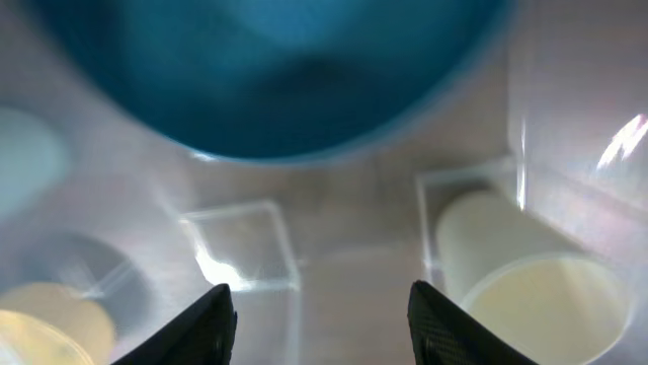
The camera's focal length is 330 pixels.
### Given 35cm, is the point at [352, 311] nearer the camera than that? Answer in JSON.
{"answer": true}

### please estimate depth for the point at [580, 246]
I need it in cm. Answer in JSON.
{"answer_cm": 24.0}

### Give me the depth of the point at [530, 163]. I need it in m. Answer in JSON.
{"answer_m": 0.217}

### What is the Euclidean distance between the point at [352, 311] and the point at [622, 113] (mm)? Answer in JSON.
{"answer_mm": 235}

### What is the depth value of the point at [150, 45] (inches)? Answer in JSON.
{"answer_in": 6.5}

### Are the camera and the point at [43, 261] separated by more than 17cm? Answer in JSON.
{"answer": true}

